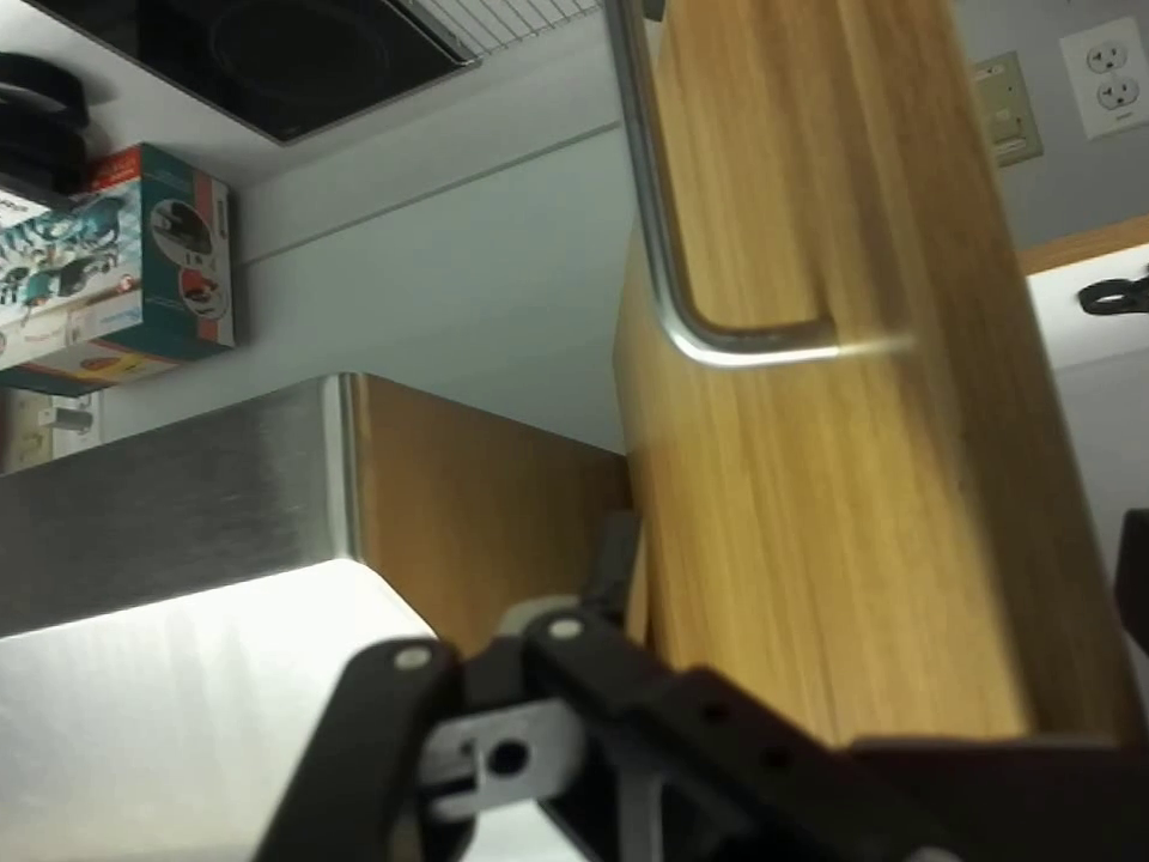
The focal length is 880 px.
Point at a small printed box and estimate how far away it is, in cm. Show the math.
Location: (102, 287)
Endpoints: (93, 191), (112, 385)
Apparent size = √((112 − 93)² + (385 − 191)²) = 195 px
Actual size ≈ 22.5 cm
Distance from the camera = focal length × actual size / apparent size = 880 × 22.5 / 195 = 101.5 cm
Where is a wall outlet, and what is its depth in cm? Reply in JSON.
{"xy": [1112, 79], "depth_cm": 86.2}
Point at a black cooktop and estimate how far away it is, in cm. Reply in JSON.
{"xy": [287, 60], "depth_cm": 90.2}
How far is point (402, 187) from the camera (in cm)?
102.4
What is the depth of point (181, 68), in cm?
88.8
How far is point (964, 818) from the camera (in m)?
0.086
